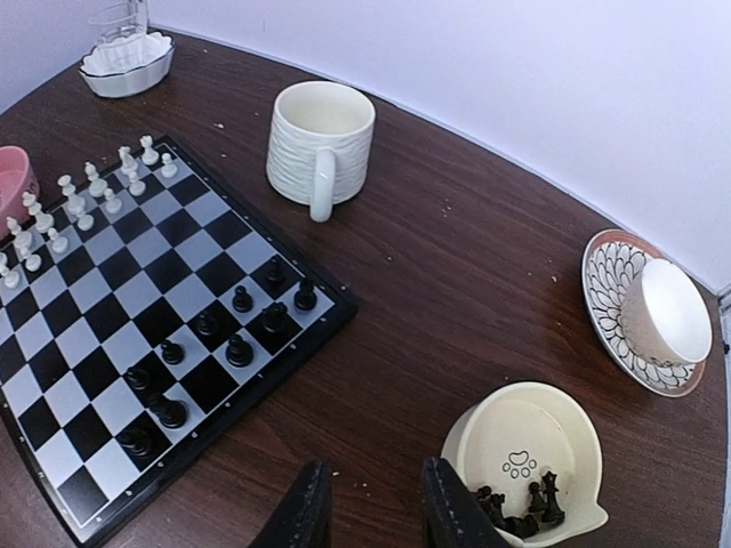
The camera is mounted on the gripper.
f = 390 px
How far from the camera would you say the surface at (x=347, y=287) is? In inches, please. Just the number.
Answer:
12.9
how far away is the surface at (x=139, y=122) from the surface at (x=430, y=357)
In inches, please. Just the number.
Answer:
16.6
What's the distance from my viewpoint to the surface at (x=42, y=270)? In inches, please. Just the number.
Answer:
9.9
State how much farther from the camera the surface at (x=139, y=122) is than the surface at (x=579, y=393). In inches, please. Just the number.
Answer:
3.0
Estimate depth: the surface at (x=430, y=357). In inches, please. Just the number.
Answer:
12.1
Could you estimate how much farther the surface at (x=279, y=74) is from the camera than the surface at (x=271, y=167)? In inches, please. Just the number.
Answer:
5.5
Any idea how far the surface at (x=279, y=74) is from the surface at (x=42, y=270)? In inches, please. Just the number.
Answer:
15.6
